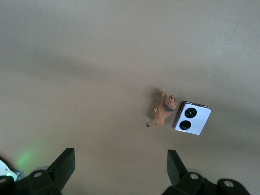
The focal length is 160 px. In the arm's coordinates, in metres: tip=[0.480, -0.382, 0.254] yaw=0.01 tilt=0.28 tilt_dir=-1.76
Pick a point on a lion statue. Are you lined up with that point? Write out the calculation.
Lion statue: pixel (164, 111)
Spot straight below the gripper: (132, 87)
Error right in the image: about 0.077 m
Error up in the image: about -0.047 m
Image right, in the arm's axes = (cos(yaw), sin(yaw)) = (cos(0.01), sin(0.01)) = (1.000, 0.010)
Image up, in the arm's axes = (-sin(yaw), cos(yaw)) = (-0.010, 1.000)
Move = error right * image right + error up * image up = 0.077 * (1.000, 0.010) + (-0.047) * (-0.010, 1.000) = (0.077, -0.046) m
Target = tip + move = (0.480, -0.382) + (0.077, -0.046) = (0.557, -0.428) m
Distance to move = sqrt(0.077^2 + (-0.046)^2) = 0.090 m
Lined up (within 0.02 m)? 0.090 >= 0.02, so no
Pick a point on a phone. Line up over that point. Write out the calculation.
Phone: pixel (193, 118)
Spot straight below the gripper: (132, 87)
Error right in the image: about 0.162 m
Error up in the image: about -0.084 m
Image right, in the arm's axes = (cos(yaw), sin(yaw)) = (cos(0.01), sin(0.01)) = (1.000, 0.010)
Image up, in the arm's axes = (-sin(yaw), cos(yaw)) = (-0.010, 1.000)
Move = error right * image right + error up * image up = 0.162 * (1.000, 0.010) + (-0.084) * (-0.010, 1.000) = (0.163, -0.082) m
Target = tip + move = (0.480, -0.382) + (0.163, -0.082) = (0.643, -0.464) m
Distance to move = sqrt(0.163^2 + (-0.082)^2) = 0.182 m
Lined up before moving (within 0.02 m)? 0.182 >= 0.02, so no
